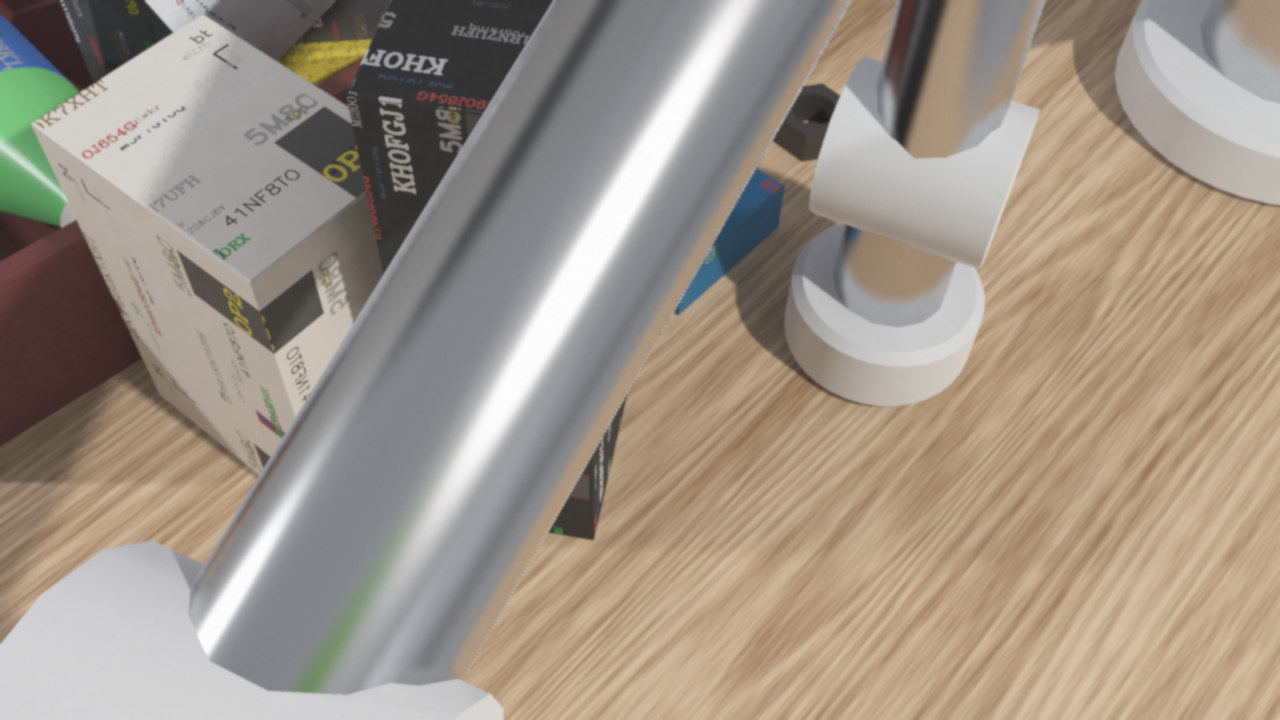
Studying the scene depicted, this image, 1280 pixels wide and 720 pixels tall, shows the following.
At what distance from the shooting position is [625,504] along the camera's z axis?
0.504m

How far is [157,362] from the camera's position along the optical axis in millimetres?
498

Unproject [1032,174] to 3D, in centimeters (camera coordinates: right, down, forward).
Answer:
(18.3, -8.6, 61.4)

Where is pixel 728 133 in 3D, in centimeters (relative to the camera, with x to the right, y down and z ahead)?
(1.4, -3.7, 21.4)

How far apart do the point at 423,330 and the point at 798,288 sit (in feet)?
1.117

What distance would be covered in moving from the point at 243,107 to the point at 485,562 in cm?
26.0

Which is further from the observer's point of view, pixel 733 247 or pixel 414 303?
pixel 733 247

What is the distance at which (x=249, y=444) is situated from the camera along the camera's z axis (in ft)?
1.600

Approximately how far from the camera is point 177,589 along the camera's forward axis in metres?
0.203

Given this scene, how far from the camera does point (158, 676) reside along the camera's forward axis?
189 millimetres

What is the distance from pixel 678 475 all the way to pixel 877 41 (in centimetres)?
27.8

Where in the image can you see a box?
(221, 225)

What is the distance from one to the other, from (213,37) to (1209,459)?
0.404 meters

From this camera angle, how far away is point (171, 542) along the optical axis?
49.0cm

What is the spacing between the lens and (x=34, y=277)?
0.474 meters

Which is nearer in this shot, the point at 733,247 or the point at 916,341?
the point at 916,341

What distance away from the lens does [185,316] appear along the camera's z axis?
0.435 meters

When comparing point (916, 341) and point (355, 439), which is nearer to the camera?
point (355, 439)
